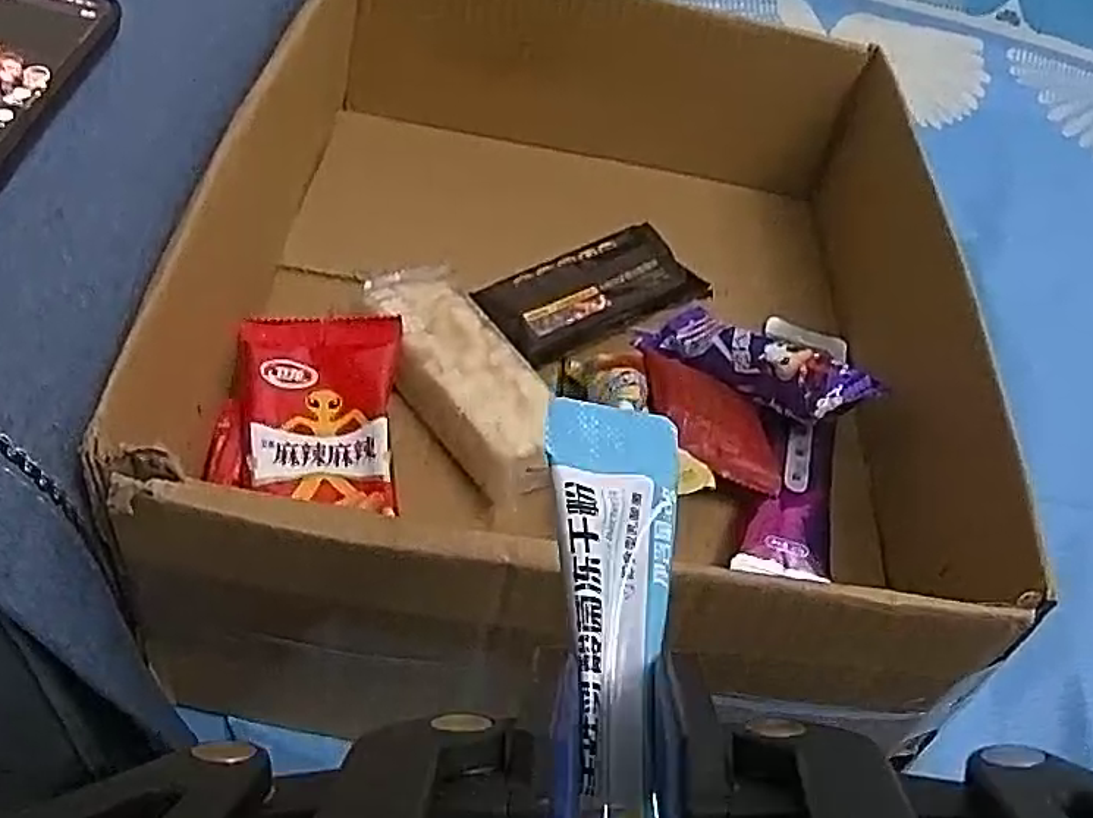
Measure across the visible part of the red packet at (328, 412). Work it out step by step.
True size ≈ 5.9 cm
Edge pixels: (235, 409), (387, 414)
Size in pixels = √((387 − 235)² + (414 − 409)²) = 152 px
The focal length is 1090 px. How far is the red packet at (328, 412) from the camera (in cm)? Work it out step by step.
Distance from the camera = focal length × true size / size in pixels = 1090 × 5.9 / 152 = 42.3 cm
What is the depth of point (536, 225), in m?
0.540
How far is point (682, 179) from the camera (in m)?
0.590
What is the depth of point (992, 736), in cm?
42.1
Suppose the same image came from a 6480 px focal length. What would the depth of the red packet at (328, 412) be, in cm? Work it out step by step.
Distance from the camera = focal length × true size / size in pixels = 6480 × 5.9 / 152 = 251.5 cm
